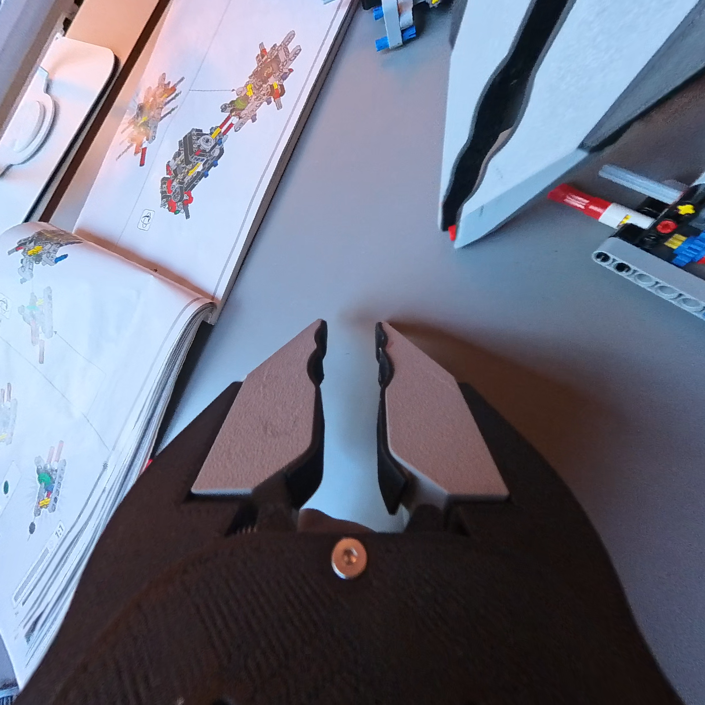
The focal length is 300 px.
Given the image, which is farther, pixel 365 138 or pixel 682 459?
pixel 365 138

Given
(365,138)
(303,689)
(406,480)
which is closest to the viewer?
(303,689)

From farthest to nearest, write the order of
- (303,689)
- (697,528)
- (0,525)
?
(0,525) → (697,528) → (303,689)

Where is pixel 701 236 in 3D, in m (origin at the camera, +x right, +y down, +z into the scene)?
(0.126, -0.042, 0.107)

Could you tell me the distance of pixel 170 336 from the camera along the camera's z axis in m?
0.18

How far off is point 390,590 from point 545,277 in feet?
0.45

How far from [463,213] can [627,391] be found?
0.316 ft

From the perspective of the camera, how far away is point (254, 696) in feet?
0.12

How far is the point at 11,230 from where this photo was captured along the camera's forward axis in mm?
229

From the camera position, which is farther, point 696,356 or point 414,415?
point 696,356

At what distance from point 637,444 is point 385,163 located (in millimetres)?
179

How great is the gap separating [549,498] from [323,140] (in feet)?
0.72

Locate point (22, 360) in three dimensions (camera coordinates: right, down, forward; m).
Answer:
(-0.253, 0.006, 0.227)

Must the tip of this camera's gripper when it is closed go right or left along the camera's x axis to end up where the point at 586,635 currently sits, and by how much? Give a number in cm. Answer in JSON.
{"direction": "right", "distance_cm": 3.4}

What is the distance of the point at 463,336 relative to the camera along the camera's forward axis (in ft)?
0.46

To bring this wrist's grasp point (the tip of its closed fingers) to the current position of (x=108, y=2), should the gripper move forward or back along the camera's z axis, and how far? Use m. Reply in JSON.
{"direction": "forward", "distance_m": 0.177}

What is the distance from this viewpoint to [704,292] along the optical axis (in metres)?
0.10

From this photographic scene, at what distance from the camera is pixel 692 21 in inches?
2.38

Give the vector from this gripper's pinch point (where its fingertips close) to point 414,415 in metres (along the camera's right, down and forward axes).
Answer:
(0.017, 0.032, -0.070)

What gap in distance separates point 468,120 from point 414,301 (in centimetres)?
7.4

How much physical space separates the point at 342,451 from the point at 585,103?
0.500 feet

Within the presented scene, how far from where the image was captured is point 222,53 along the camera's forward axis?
0.776 ft

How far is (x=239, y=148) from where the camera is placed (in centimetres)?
20.7

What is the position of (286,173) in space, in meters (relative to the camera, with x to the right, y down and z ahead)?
(-0.044, -0.119, 0.197)

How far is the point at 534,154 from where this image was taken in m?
0.09

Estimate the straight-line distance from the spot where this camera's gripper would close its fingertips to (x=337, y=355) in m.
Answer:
0.02

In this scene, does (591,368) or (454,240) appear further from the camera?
(454,240)
